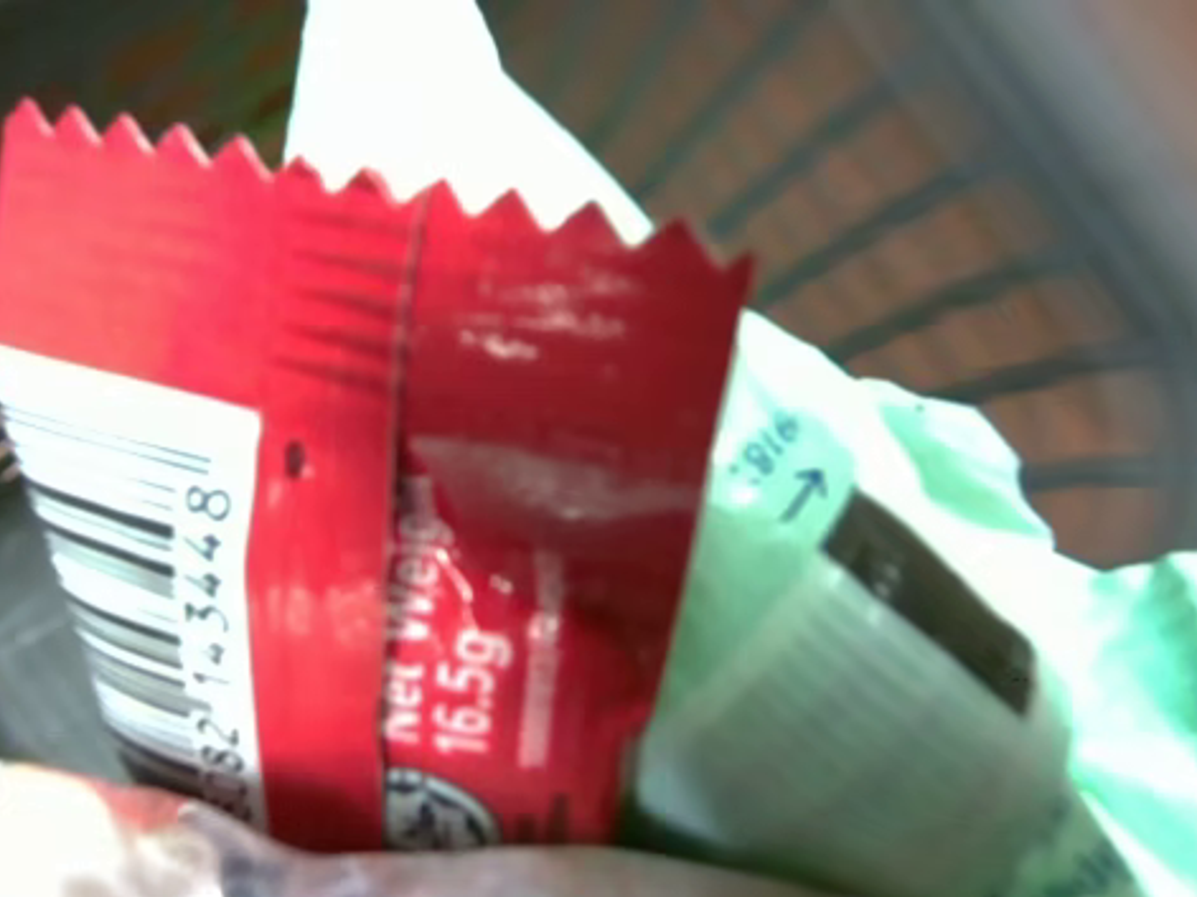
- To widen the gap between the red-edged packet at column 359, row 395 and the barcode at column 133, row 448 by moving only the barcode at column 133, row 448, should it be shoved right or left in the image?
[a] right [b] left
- [b]
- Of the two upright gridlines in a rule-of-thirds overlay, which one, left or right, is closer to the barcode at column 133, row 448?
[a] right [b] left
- [b]
